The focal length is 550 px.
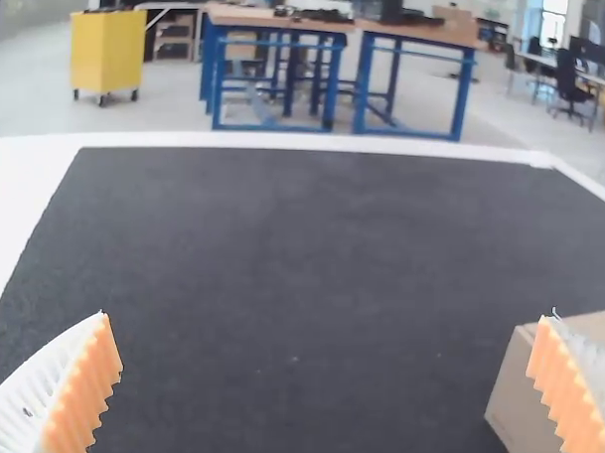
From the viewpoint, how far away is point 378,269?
0.60 meters

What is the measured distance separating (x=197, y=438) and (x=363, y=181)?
60.0 cm

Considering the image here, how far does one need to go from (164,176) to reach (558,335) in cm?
76.1

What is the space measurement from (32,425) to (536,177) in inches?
43.60

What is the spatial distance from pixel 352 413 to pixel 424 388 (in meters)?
0.07

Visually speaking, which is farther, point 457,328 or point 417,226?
point 417,226

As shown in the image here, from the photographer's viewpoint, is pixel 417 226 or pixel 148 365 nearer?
pixel 148 365

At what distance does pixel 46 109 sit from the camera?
4105mm

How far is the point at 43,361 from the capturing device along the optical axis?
103mm

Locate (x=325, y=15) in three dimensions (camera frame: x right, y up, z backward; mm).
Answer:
(121, 1223, -2961)

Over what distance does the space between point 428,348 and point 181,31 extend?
635.8 centimetres

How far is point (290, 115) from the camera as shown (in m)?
4.22

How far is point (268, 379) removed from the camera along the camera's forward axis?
416 millimetres

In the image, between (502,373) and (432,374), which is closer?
(502,373)

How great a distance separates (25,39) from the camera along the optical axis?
650.7cm

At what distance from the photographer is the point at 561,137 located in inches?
196.43

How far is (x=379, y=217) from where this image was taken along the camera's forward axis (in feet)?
2.45

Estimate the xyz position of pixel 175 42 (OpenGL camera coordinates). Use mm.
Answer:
(-1557, 2229, -6117)

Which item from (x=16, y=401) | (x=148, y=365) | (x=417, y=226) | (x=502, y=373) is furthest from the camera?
(x=417, y=226)

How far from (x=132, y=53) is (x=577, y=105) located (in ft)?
17.22

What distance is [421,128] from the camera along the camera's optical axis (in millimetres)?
4038

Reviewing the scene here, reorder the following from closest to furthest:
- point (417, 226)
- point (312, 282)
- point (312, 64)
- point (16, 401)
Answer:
point (16, 401) → point (312, 282) → point (417, 226) → point (312, 64)

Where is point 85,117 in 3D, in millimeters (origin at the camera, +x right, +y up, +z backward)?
(-1711, 859, -3907)
